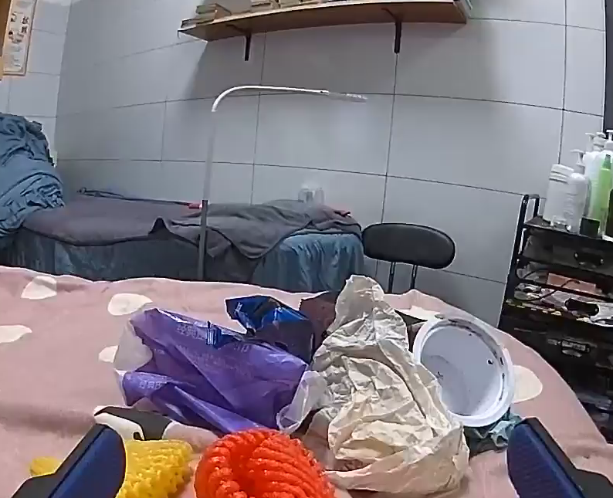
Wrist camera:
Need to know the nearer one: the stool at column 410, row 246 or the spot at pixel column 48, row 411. The spot at pixel column 48, row 411
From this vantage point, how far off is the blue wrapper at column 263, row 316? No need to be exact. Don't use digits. Thirty-five centimetres
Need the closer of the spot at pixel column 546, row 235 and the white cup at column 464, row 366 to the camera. The white cup at column 464, row 366
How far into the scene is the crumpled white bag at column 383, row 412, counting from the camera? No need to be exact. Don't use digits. Twenty-nine centimetres
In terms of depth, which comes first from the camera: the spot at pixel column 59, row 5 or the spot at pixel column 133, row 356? The spot at pixel column 133, row 356
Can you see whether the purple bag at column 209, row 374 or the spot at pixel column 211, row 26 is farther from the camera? The spot at pixel column 211, row 26
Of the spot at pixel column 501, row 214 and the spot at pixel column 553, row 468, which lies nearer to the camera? The spot at pixel column 553, row 468
